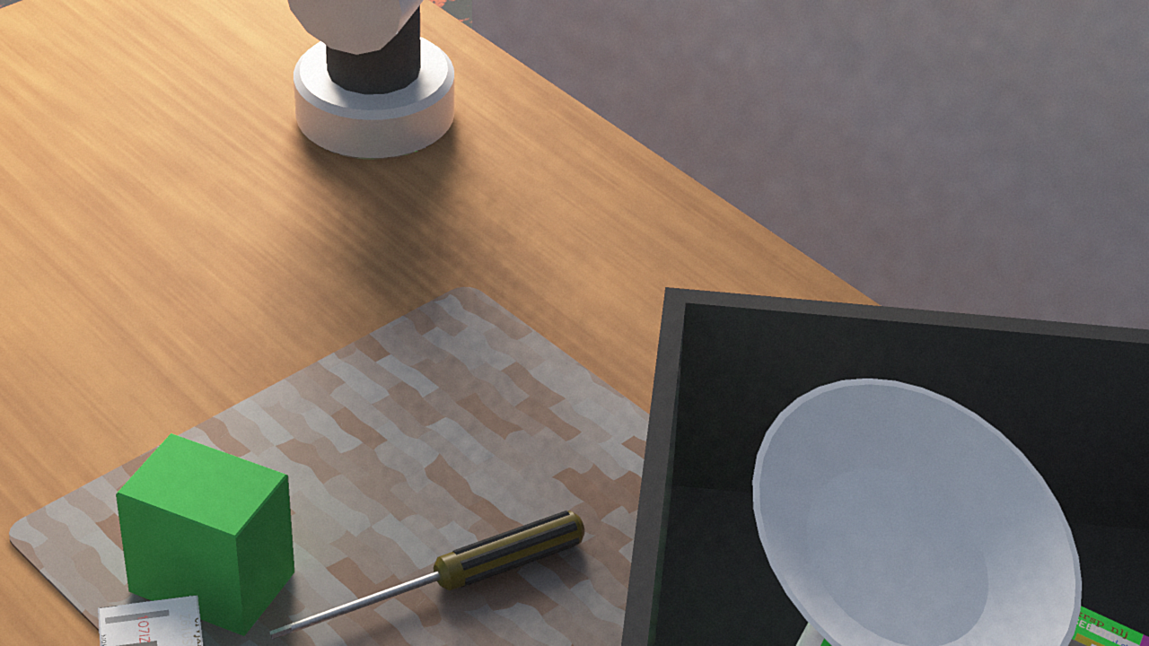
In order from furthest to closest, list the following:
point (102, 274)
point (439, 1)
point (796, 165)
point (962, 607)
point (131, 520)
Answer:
point (439, 1) → point (796, 165) → point (102, 274) → point (131, 520) → point (962, 607)

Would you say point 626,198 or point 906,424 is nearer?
point 906,424

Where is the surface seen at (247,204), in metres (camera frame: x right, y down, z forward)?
(-0.187, -0.068, 1.346)

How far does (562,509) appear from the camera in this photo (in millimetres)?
1159

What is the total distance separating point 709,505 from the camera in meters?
1.160

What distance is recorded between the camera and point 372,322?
1.268 meters

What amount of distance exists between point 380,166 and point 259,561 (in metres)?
0.361

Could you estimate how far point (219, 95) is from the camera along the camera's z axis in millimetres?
1429

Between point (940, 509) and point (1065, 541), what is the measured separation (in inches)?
2.13

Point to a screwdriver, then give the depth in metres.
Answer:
[474, 563], 1.107 metres

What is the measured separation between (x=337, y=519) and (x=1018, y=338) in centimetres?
33.8

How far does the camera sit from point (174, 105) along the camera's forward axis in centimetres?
142.0

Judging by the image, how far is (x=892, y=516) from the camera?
39.52 inches

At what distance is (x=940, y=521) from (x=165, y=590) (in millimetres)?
358

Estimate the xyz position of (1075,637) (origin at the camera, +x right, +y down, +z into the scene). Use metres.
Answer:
(0.214, 0.134, 1.005)

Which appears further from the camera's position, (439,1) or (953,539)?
(439,1)

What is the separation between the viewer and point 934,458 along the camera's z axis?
40.30 inches

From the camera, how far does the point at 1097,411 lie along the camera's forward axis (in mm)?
1110
